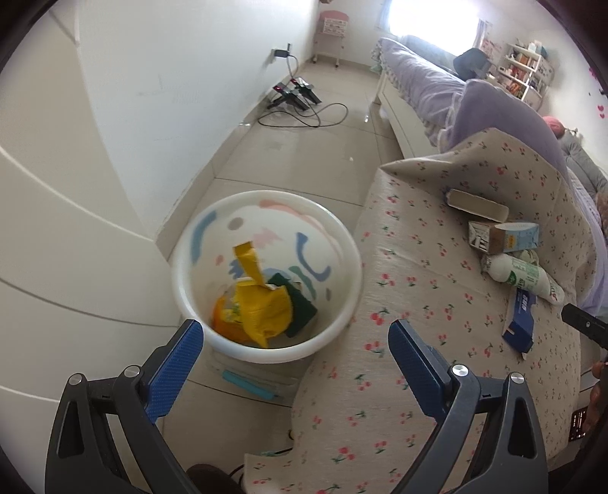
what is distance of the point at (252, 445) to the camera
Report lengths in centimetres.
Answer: The camera is 35.2 cm from the point at (252, 445).
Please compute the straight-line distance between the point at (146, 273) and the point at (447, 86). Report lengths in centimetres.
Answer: Close to 84.4 cm.
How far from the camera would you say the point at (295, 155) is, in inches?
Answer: The camera is 33.3 in from the point at (295, 155).
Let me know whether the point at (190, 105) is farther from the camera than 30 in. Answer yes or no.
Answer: No
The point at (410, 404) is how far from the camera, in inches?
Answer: I'd estimate 6.0 in.
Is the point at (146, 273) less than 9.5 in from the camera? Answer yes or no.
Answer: No
